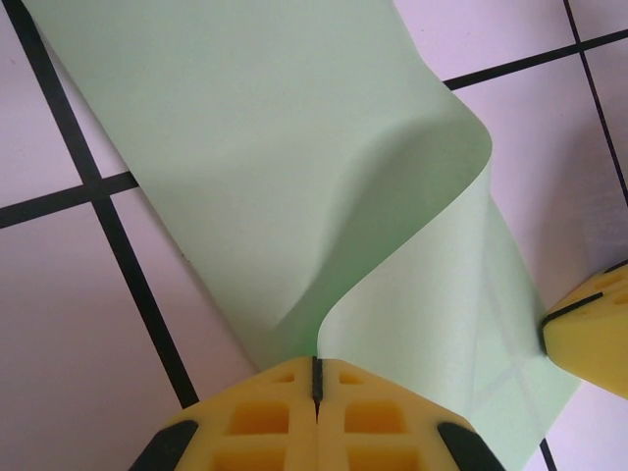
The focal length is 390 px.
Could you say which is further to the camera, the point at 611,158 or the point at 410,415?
the point at 611,158

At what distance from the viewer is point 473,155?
0.131m

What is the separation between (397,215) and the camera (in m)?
0.117

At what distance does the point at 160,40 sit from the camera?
9.3cm

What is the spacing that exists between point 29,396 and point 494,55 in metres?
0.174

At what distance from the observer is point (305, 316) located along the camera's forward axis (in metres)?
0.102

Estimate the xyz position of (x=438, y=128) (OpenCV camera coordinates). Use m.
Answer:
(0.041, -0.036, 0.126)

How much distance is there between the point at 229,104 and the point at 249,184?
0.070ft

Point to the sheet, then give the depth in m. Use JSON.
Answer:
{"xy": [294, 147], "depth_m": 0.105}

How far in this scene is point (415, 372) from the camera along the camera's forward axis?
107 mm

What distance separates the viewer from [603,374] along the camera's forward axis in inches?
4.81

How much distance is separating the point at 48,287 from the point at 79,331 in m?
0.011

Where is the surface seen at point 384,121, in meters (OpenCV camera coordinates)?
(0.022, -0.036, 0.119)

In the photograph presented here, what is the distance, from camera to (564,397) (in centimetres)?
14.6

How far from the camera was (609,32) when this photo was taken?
180mm

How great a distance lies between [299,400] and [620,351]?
0.351 feet

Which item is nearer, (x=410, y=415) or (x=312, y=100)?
(x=410, y=415)

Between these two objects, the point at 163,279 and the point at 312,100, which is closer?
the point at 163,279
